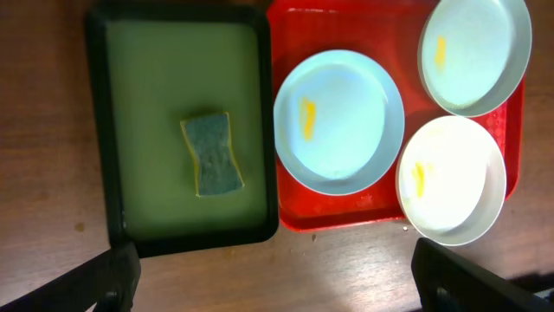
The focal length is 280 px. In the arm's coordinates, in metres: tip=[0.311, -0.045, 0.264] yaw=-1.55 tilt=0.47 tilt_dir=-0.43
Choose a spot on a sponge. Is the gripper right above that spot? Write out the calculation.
Sponge: pixel (206, 129)
Spot straight below the gripper: (232, 176)
Offset right in the image ≈ -0.030 m
Offset up in the image ≈ 0.055 m
Image right, in the arm's axes = (cos(yaw), sin(yaw)) = (cos(-1.55), sin(-1.55)) = (0.021, -1.000)
Image up, in the arm's axes = (-sin(yaw), cos(yaw)) = (1.000, 0.021)
Move = offset right × image right + offset up × image up = -0.030 × (0.021, -1.000) + 0.055 × (1.000, 0.021) = (0.054, 0.031) m
Goal = tip + move = (0.311, -0.045) + (0.054, 0.031) = (0.365, -0.014) m
Length of the move = √(0.054² + 0.031²) = 0.062 m
Lined up (within 0.02 m)? 0.062 ≥ 0.02, so no
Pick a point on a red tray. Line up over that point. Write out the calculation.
Red tray: pixel (374, 27)
Spot straight below the gripper: (232, 176)
Offset right in the image ≈ 0.197 m
Offset up in the image ≈ 0.206 m
Image right, in the arm's axes = (cos(yaw), sin(yaw)) = (cos(-1.55), sin(-1.55)) = (0.021, -1.000)
Image up, in the arm's axes = (-sin(yaw), cos(yaw)) = (1.000, 0.021)
Move = offset right × image right + offset up × image up = 0.197 × (0.021, -1.000) + 0.206 × (1.000, 0.021) = (0.210, -0.193) m
Goal = tip + move = (0.311, -0.045) + (0.210, -0.193) = (0.521, -0.238) m
Length of the move = √(0.210² + (-0.193)²) = 0.285 m
Lined up before moving (within 0.02 m)? 0.285 ≥ 0.02, so no
